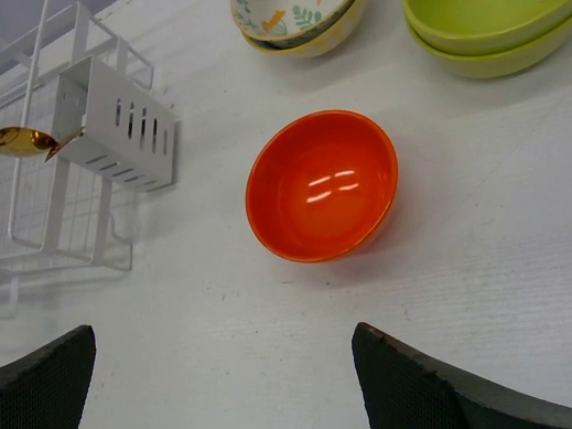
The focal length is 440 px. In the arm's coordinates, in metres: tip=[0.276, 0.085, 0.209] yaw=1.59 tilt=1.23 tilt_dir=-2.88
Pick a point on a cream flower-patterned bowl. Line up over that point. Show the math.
Cream flower-patterned bowl: at (279, 22)
Going straight down, the gripper lands at: (382, 359)
Error right in the picture: about -0.052 m
Error up in the picture: about 0.298 m
Picture right, in the arm's axes = (cos(yaw), sin(yaw)) = (cos(1.59), sin(1.59)) = (-0.019, 1.000)
Picture up, in the arm's axes = (-sin(yaw), cos(yaw)) = (-1.000, -0.019)
Move = error right * picture right + error up * picture up = -0.052 * (-0.019, 1.000) + 0.298 * (-1.000, -0.019) = (-0.297, -0.058) m
New position = tip + move = (0.276, 0.085) + (-0.297, -0.058) = (-0.021, 0.027) m
Distance to move = sqrt((-0.297)^2 + (-0.058)^2) = 0.303 m
Lined up to begin with (within 0.02 m)? 0.303 >= 0.02, so no
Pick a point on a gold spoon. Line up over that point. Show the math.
Gold spoon: at (19, 142)
Going straight down, the gripper lands at: (382, 359)
Error right in the picture: about -0.202 m
Error up in the picture: about 0.156 m
Picture right, in the arm's axes = (cos(yaw), sin(yaw)) = (cos(1.59), sin(1.59)) = (-0.019, 1.000)
Picture up, in the arm's axes = (-sin(yaw), cos(yaw)) = (-1.000, -0.019)
Move = error right * picture right + error up * picture up = -0.202 * (-0.019, 1.000) + 0.156 * (-1.000, -0.019) = (-0.152, -0.205) m
New position = tip + move = (0.276, 0.085) + (-0.152, -0.205) = (0.124, -0.120) m
Distance to move = sqrt((-0.152)^2 + (-0.205)^2) = 0.255 m
Lined up to begin with (within 0.02 m)? 0.255 >= 0.02, so no
